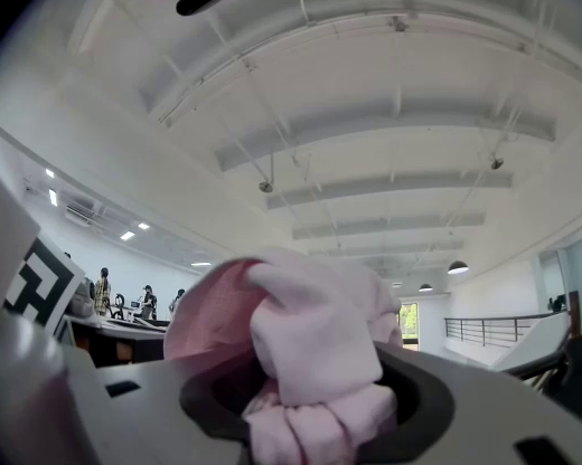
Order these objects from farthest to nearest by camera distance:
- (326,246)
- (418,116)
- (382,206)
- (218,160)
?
(326,246) → (382,206) → (218,160) → (418,116)

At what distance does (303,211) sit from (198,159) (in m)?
2.536

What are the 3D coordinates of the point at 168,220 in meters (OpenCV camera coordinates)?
(-1.635, -0.191, 2.080)

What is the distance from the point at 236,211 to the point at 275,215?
4.120 feet

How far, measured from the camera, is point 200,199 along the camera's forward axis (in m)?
2.579

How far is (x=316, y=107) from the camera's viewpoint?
6.396 ft

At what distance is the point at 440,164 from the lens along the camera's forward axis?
226.1 cm

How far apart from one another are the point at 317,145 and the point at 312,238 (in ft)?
9.987

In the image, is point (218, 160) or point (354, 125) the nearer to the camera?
point (354, 125)

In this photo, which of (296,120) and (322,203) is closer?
(296,120)

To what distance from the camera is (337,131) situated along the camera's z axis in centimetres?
205.6

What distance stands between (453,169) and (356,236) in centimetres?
297.0

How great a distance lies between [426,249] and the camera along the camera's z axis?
4140 mm

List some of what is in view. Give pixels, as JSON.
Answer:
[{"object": "pink cloth", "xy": [307, 348]}]

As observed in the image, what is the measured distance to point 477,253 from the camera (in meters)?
3.062

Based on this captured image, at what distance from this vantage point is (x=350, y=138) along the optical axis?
6.694 feet

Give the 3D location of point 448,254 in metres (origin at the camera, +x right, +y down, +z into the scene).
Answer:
(5.177, 0.581, 4.119)

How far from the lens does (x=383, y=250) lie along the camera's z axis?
492.7cm
